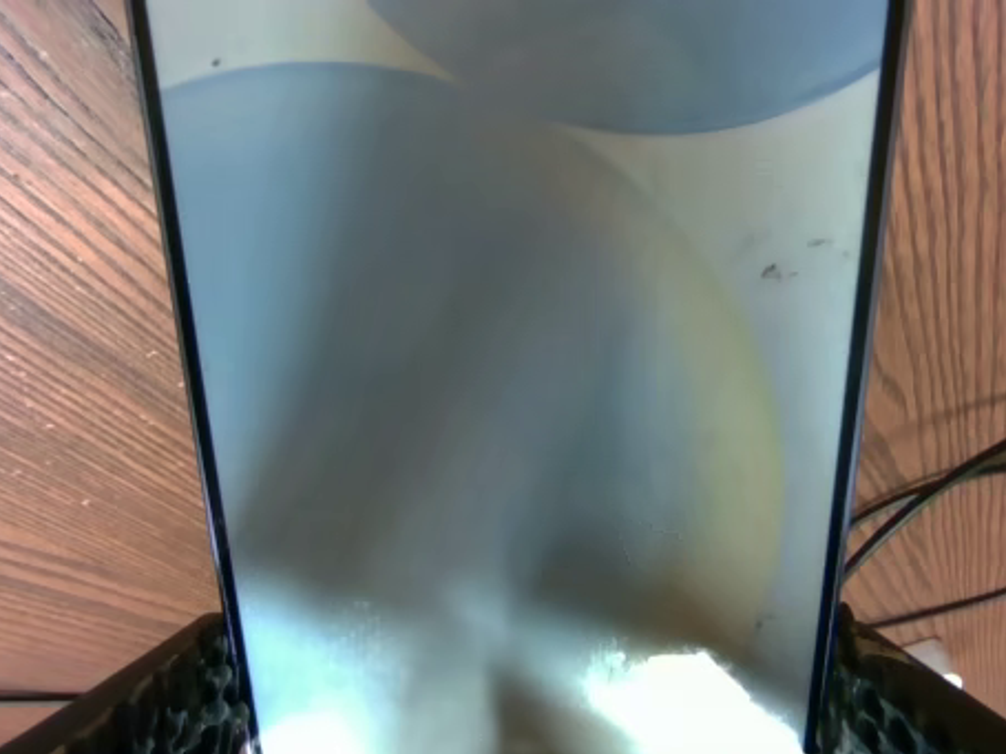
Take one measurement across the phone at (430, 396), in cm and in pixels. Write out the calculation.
Real size ~ 7.1 cm
Endpoints: (189, 396), (861, 396)
Apparent size = 861 - 189 = 672 px
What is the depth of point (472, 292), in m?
0.072
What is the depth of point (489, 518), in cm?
7.9
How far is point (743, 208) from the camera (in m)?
0.070
